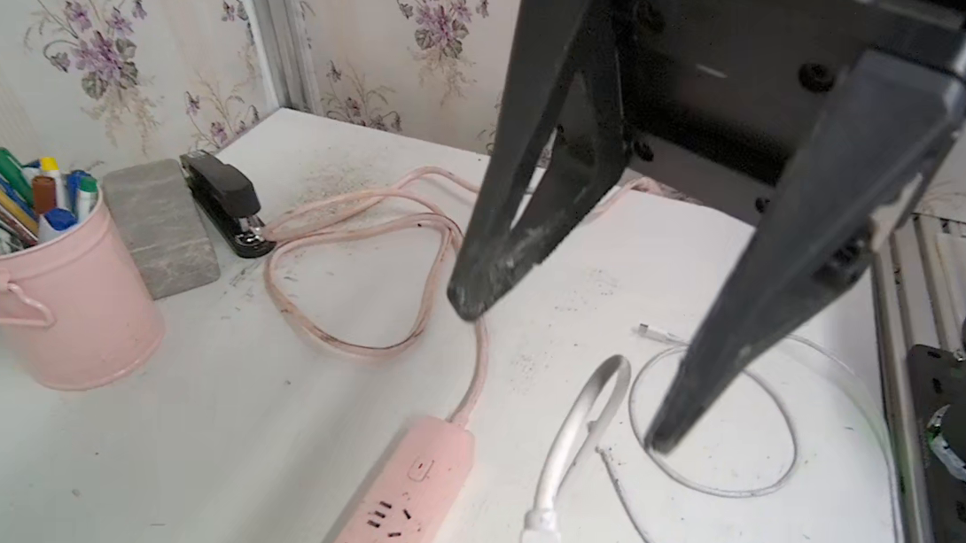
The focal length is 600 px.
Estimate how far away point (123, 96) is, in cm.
59.8
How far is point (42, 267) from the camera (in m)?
0.375
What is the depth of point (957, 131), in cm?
11.0
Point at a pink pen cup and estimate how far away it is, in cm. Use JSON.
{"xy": [66, 301], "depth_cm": 39.6}
